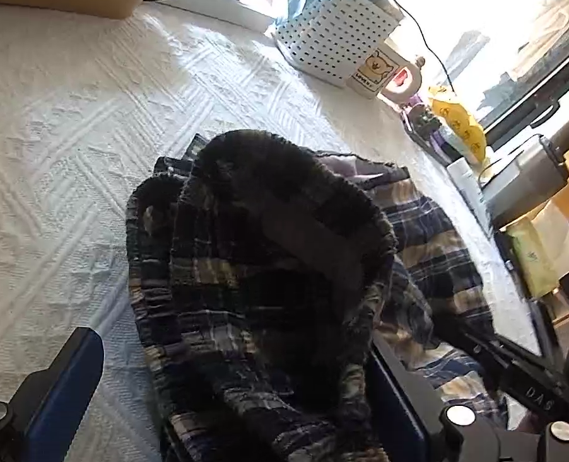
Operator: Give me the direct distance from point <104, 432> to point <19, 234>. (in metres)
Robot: 0.083
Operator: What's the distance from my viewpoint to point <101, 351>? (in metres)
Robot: 0.103
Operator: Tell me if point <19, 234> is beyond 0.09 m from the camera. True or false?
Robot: true
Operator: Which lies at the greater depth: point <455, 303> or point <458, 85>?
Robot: point <458, 85>
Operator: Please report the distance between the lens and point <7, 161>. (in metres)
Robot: 0.138
